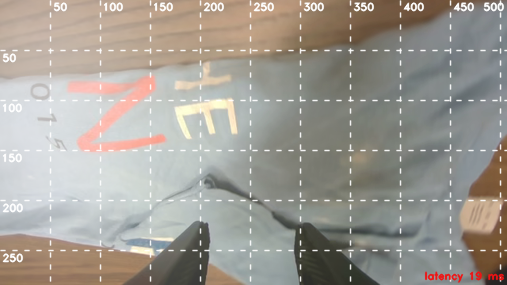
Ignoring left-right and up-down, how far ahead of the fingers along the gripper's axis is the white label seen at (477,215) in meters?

0.060 meters

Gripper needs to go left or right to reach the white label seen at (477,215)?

right

